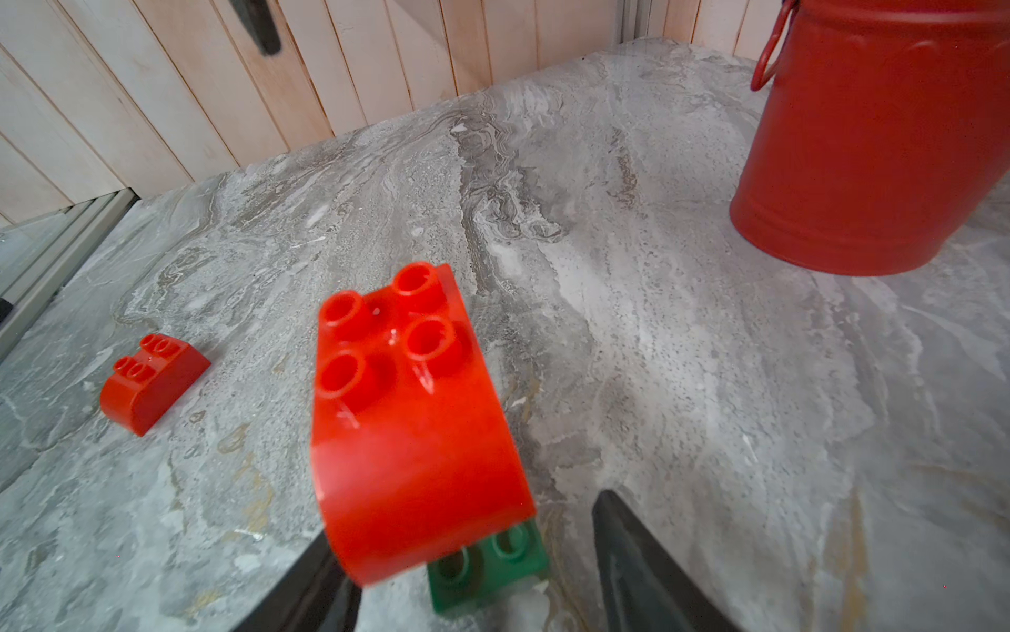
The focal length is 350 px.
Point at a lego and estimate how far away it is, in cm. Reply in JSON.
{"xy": [149, 380], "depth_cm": 19.7}
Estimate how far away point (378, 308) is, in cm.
7.4
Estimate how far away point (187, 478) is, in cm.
17.3
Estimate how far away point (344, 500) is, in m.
0.053
